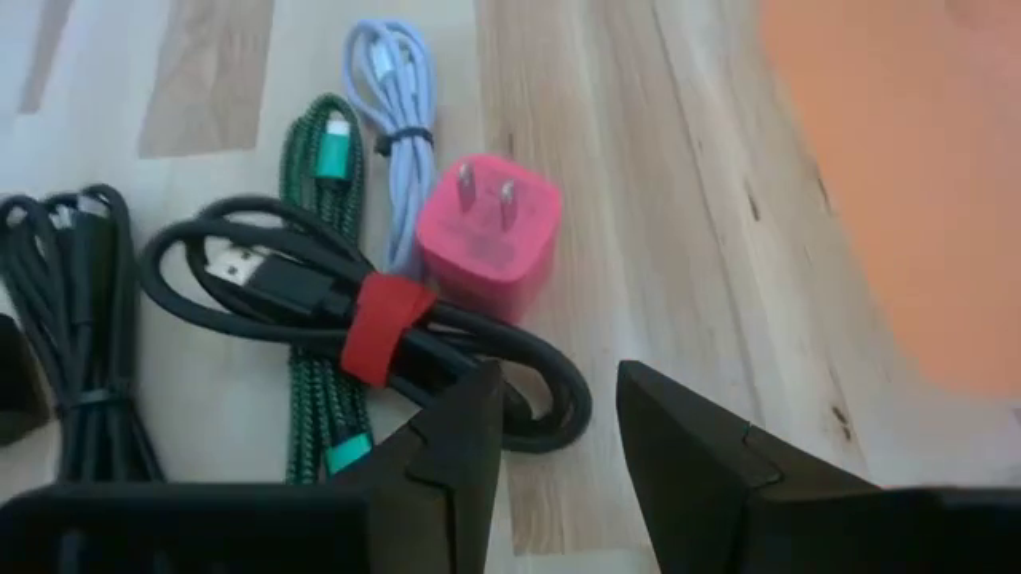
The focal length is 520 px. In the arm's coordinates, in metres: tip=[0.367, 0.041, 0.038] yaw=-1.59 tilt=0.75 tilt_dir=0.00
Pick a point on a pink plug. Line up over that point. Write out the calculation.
Pink plug: pixel (485, 239)
Where the gripper would land: (554, 411)
Gap right in the image ≈ -0.018 m
Gap up in the image ≈ 0.041 m
Image right, in the arm's axes = (cos(yaw), sin(yaw)) = (cos(-1.59), sin(-1.59)) = (-0.019, -1.000)
Image up, in the arm's axes = (-sin(yaw), cos(yaw)) = (1.000, -0.019)
Move = gap right × image right + gap up × image up = -0.018 × (-0.019, -1.000) + 0.041 × (1.000, -0.019) = (0.041, 0.017) m
Goal = tip + move = (0.367, 0.041) + (0.041, 0.017) = (0.408, 0.058) m
Length of the move = √(0.041² + 0.017²) = 0.044 m
Lined up already (within 0.02 m)? 0.044 ≥ 0.02, so no
